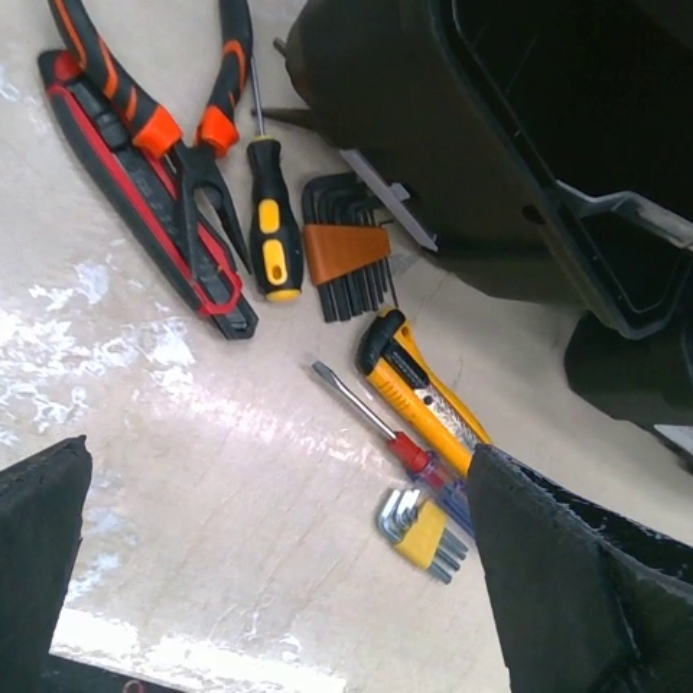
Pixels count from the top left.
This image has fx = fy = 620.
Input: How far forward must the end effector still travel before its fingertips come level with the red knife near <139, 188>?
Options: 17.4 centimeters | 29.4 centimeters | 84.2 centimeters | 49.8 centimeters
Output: 17.4 centimeters
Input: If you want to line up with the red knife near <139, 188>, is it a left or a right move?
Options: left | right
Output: left
